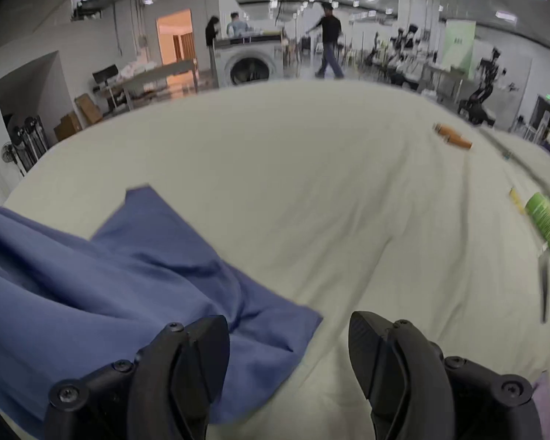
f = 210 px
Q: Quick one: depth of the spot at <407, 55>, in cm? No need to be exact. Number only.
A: 285
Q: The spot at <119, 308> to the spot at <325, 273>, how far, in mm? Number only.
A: 181
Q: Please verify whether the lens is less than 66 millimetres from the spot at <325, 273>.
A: No.
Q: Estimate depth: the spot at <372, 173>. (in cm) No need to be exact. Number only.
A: 25
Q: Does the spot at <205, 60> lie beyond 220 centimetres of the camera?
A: Yes.
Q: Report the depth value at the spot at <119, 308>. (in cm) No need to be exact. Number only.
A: 14
